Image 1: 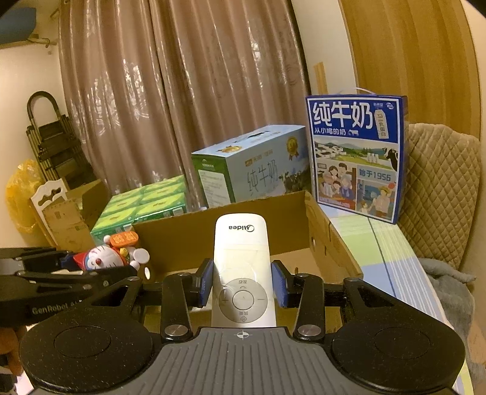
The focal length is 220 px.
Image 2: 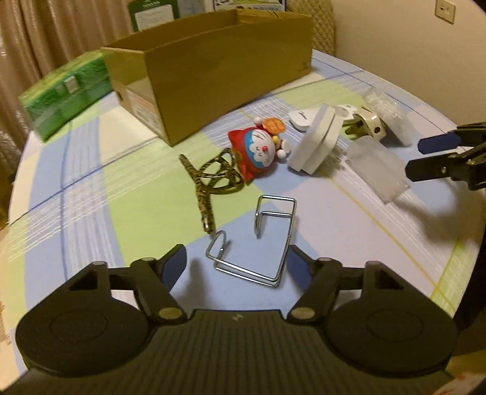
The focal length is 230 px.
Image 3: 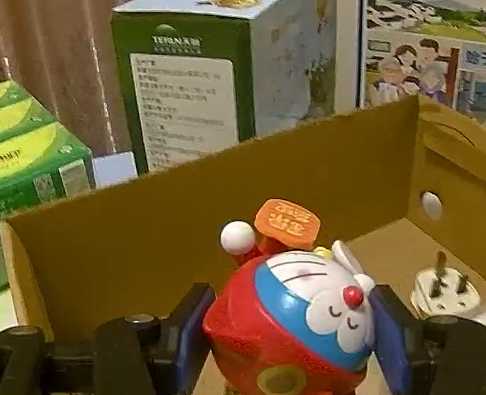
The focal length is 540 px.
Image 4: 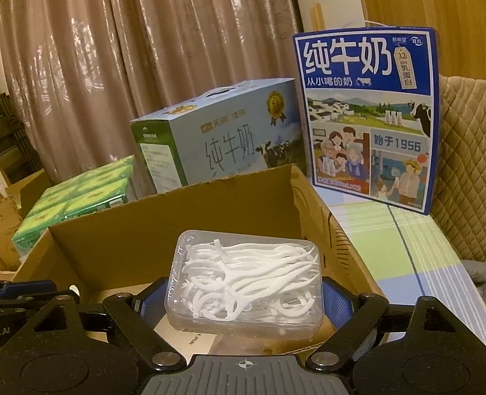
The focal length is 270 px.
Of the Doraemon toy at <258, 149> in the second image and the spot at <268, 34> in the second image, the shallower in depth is the Doraemon toy at <258, 149> in the second image.
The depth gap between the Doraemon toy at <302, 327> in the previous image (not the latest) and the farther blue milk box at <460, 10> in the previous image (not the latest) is 15.6 inches.
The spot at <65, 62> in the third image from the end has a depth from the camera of 34.9 inches.
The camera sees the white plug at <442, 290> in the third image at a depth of 15.1 inches.
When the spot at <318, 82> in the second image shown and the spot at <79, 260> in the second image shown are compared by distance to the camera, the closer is the spot at <79, 260> in the second image shown.
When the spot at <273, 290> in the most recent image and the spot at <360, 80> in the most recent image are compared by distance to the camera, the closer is the spot at <273, 290> in the most recent image.
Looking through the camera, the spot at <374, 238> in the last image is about 13.8 inches away.
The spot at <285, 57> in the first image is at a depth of 44.2 inches.
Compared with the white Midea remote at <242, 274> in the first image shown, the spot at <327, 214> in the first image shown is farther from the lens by 16.0 inches.
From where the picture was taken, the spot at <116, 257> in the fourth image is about 13.0 inches away.
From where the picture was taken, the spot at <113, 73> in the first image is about 48.4 inches away.
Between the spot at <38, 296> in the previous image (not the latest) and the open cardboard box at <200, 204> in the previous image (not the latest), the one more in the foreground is the spot at <38, 296> in the previous image (not the latest).
